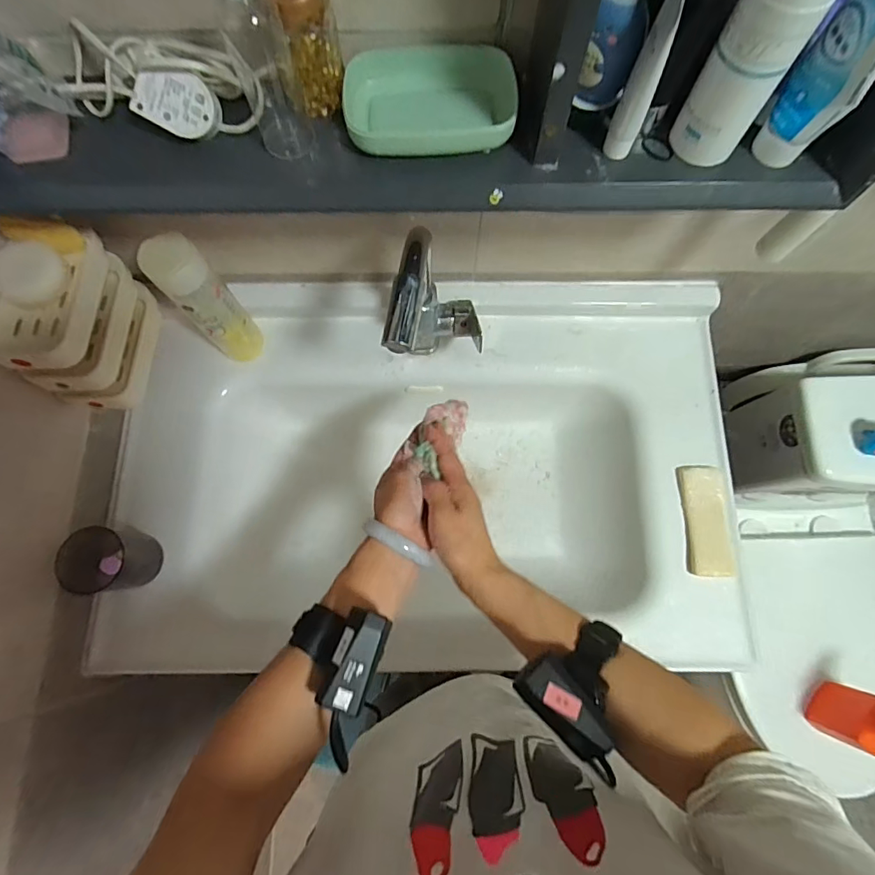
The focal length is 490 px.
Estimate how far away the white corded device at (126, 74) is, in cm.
36.1
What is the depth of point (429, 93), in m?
0.35
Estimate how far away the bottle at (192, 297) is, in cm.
59.7
